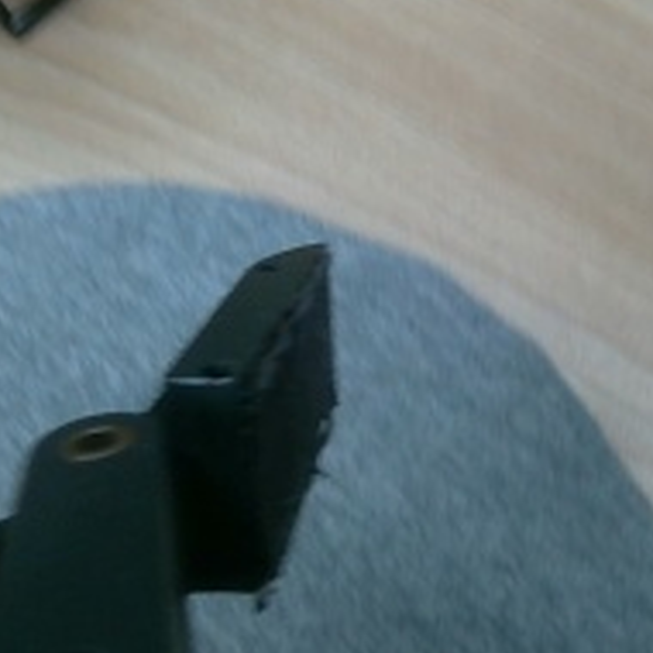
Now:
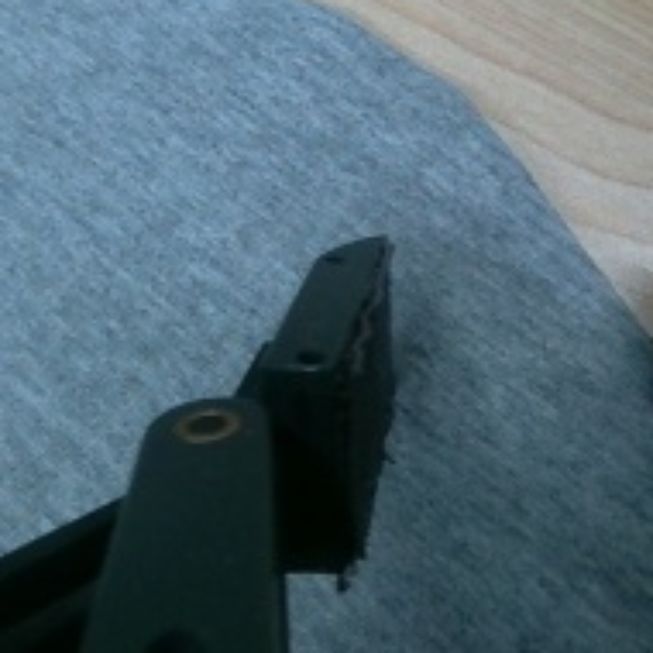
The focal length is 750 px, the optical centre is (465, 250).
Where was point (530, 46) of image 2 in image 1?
[587, 305]
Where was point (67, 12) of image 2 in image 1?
[213, 254]
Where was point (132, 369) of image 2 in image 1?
hidden
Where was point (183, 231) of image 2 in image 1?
hidden
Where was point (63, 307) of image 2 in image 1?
hidden
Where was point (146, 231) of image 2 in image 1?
hidden
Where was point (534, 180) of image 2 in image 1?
[590, 421]
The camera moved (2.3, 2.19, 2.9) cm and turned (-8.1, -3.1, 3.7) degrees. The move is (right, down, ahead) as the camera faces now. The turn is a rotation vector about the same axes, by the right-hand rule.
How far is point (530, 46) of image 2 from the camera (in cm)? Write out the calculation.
In image 1: (587, 305)
Lens distortion: small
Corrected for the turn = (587, 305) rotated by (8.1, 3.1, -3.7) degrees = (629, 189)
Disparity in y = 189 − 46 = 143 px
Pixels from centre = 189 − 250 = -61 px
Depth = (focal length × move down − pixels from centre × move ahead) ÷ disparity = (750 × 2.19 − (-61) × 2.9) ÷ 143 = (1642.5 − (-176.9)) ÷ 143 = 1819.4 ÷ 143 = 12.7 cm
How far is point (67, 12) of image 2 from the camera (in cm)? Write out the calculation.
In image 1: (213, 254)
Lens distortion: small
Corrected for the turn = (213, 254) rotated by (8.1, 3.1, -3.7) degrees = (253, 163)
Disparity in x = 253 − 67 = 186 px
Pixels from centre = 253 − 465 = -212 px
Depth = (focal length × move right − pixels from centre × move ahead) ÷ disparity = (750 × 2.3 − (-212) × 2.9) ÷ 186 = (1725 − (-614.8)) ÷ 186 = 2339.8 ÷ 186 = 12.6 cm
